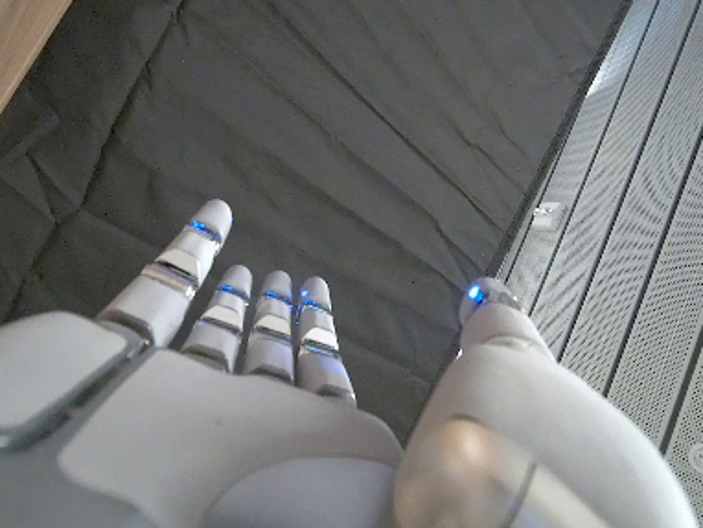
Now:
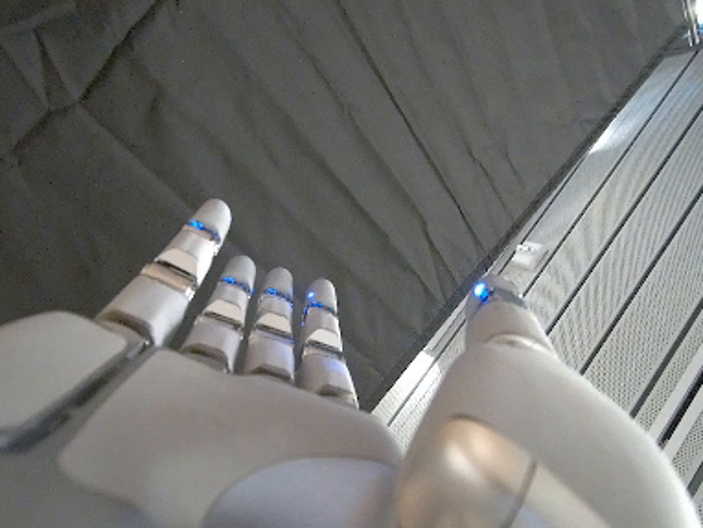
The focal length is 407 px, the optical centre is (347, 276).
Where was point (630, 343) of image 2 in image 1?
[675, 278]
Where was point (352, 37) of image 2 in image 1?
[321, 65]
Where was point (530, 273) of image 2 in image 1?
[554, 233]
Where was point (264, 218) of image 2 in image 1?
[274, 256]
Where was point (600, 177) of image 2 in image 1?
[604, 117]
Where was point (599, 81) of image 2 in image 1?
[578, 29]
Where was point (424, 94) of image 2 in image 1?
[404, 97]
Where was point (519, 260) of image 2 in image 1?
[540, 223]
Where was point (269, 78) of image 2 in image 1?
[251, 128]
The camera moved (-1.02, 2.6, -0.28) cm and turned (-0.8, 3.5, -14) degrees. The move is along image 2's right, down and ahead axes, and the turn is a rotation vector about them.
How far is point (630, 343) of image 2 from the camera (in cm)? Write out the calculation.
In image 1: (675, 278)
Lens distortion: small
Corrected for the turn = (675, 278) rotated by (0.8, -3.5, 14) degrees = (627, 345)
Disparity in x = 627 − 630 = -3 px, too small to triangulate
Estimated depth ≈ 141.1 cm
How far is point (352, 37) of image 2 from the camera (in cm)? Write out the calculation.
In image 1: (321, 65)
Lens distortion: small, but non-square pixels can throw off triangulation
Estimated depth ≈ 68.2 cm
